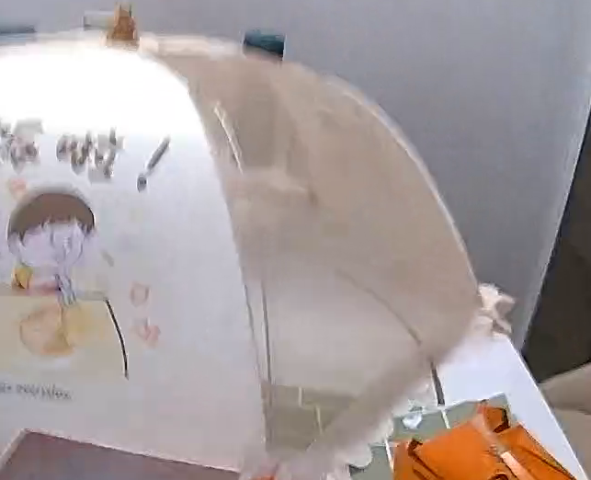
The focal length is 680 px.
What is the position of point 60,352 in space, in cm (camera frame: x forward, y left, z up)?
(38.9, 14.1, -6.4)

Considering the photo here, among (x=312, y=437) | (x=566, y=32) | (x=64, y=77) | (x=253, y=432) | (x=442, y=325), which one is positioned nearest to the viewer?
(x=253, y=432)

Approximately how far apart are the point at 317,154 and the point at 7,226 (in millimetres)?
263

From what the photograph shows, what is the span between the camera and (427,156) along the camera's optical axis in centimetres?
199.7

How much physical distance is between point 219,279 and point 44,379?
0.399 ft

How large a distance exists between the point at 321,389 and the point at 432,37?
1.62 meters

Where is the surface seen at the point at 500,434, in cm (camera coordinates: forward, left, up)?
(35.1, -11.3, -10.3)

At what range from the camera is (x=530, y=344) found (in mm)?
2128

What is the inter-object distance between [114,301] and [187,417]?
8.2 centimetres

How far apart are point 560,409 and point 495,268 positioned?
0.96 m

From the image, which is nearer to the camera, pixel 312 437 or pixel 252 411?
pixel 252 411

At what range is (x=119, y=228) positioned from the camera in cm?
40.9

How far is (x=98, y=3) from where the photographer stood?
5.933ft

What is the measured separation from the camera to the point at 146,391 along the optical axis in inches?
15.18

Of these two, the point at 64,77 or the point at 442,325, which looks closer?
the point at 64,77

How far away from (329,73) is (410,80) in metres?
0.23

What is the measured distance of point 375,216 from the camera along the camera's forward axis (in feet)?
1.98

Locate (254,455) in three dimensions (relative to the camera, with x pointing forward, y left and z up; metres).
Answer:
(0.376, 0.024, -0.122)

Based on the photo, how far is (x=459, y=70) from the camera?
1.90 meters

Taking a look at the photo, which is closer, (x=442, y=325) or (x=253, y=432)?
(x=253, y=432)

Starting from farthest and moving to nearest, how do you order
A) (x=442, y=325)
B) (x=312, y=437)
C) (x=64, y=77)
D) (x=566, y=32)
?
(x=566, y=32) → (x=442, y=325) → (x=64, y=77) → (x=312, y=437)

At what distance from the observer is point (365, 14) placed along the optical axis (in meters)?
1.84

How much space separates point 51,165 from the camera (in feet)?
1.38
